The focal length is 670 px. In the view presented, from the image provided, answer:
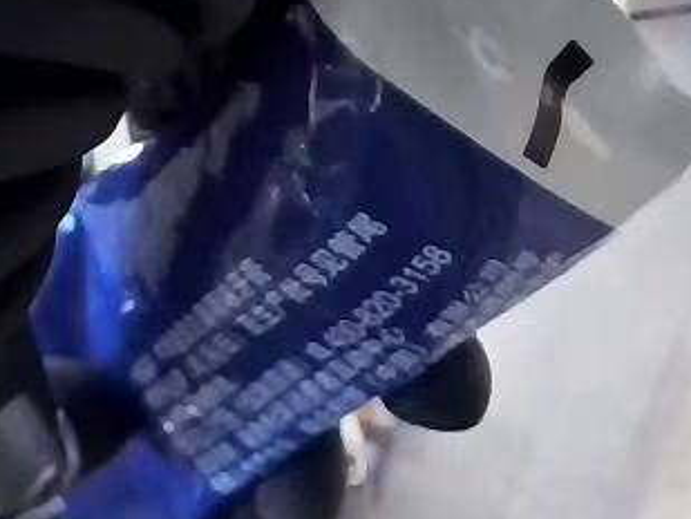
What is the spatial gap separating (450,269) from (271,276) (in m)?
0.024

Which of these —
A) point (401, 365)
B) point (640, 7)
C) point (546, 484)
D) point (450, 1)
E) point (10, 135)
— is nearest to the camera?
point (10, 135)

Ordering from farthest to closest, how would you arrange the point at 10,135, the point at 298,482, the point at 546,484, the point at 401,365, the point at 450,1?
1. the point at 546,484
2. the point at 298,482
3. the point at 401,365
4. the point at 450,1
5. the point at 10,135

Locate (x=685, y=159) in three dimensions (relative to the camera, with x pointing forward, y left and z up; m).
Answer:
(0.091, -0.040, 0.011)

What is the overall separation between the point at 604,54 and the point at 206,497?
0.314 ft

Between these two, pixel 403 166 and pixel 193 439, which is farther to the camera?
pixel 193 439

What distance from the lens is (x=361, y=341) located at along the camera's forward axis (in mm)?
97

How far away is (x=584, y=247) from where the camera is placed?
0.090m

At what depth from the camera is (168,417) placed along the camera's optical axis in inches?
4.53

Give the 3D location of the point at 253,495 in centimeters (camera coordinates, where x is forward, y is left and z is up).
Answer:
(12.9, 1.8, -4.7)

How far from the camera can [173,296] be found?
0.103 metres

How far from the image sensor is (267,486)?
0.123 m

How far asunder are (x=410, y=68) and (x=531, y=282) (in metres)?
0.034

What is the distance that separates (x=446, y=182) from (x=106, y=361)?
0.069m

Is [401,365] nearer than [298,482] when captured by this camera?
Yes

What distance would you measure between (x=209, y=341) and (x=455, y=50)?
0.052 metres

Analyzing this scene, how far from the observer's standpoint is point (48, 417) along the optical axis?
3.80 inches

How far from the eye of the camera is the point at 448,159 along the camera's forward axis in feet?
0.270

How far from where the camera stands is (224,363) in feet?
0.337

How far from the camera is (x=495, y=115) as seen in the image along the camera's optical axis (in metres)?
0.080

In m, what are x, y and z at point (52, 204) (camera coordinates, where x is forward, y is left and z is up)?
(0.062, 0.027, 0.005)

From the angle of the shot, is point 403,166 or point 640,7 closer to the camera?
point 403,166
